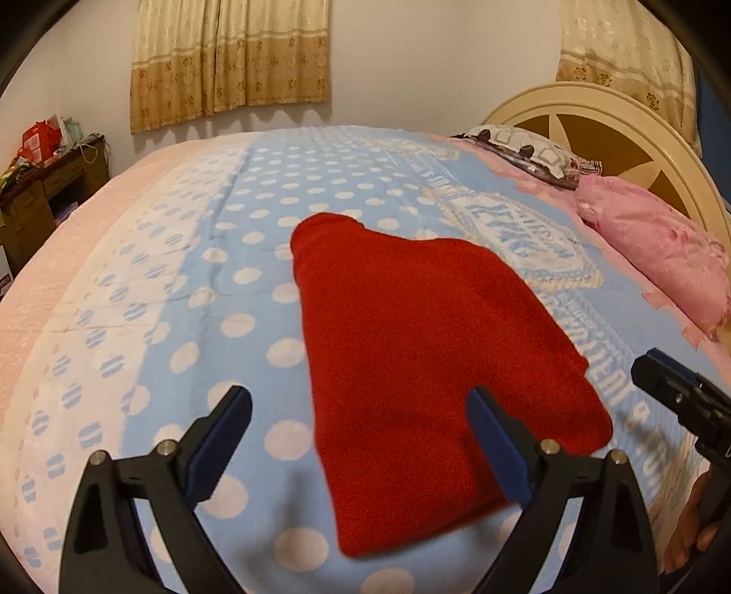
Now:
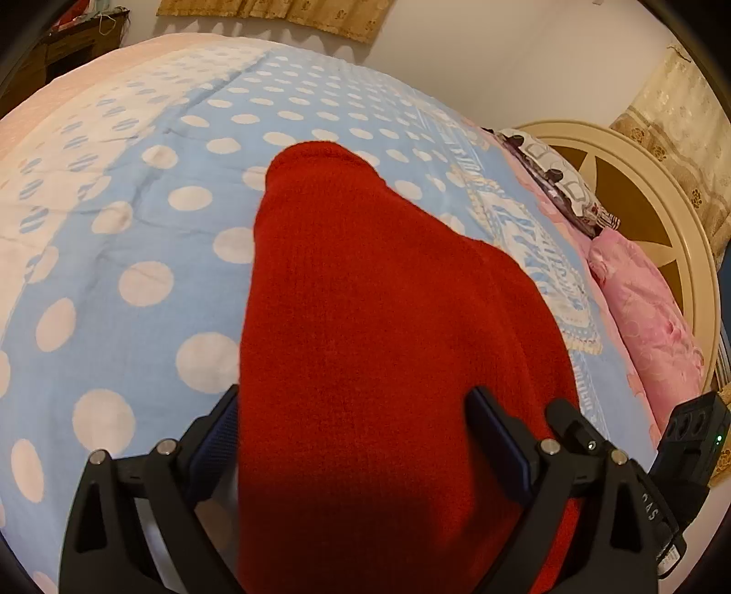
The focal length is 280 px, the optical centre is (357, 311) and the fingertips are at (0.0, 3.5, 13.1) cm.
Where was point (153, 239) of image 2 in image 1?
[234, 302]
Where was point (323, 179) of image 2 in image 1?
[320, 243]
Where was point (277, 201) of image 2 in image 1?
[301, 262]
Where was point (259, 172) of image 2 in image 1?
[285, 247]
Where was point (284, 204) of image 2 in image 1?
[305, 262]
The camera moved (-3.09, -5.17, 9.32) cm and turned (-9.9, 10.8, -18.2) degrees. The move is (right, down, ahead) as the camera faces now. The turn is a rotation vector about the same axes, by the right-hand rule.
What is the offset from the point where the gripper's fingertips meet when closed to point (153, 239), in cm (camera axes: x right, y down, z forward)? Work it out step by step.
In image 1: (234, 302)
Lens distortion: too large to triangulate
Depth by eye ≈ 12.6 cm
Right of the camera ≈ -11.7 cm
Down from the camera ≈ -4.1 cm
Offset = (right, down, depth) − fingertips = (-11.7, -4.1, 12.6) − (0.0, 3.5, 13.1) = (-11.7, -7.6, -0.5) cm
Between the fingers? no
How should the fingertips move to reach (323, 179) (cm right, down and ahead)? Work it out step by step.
In image 1: (320, 243)
Lens distortion: too large to triangulate
Depth by eye ≈ 13.4 cm
Right of the camera ≈ -1.8 cm
Down from the camera ≈ -6.9 cm
Offset = (right, down, depth) − fingertips = (-1.8, -6.9, 13.4) − (0.0, 3.5, 13.1) = (-1.8, -10.4, 0.3) cm
Between the fingers? no
